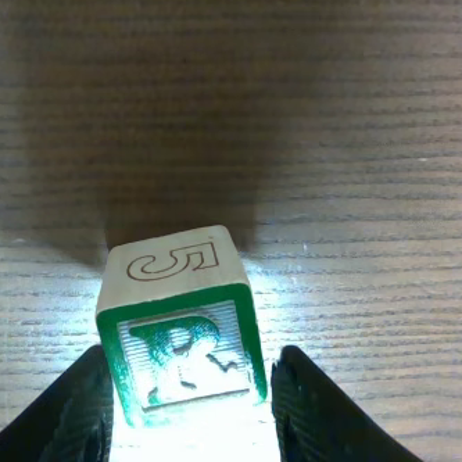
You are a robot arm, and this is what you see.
Q1. Looking at the cube, how wide is it?
[1] 3 cm
[2] 4 cm
[3] 10 cm
[4] 7 cm
A1. 1

Q2. Tell me the distance from the camera to the cube.
[1] 17 cm
[2] 12 cm
[3] 8 cm
A2. 3

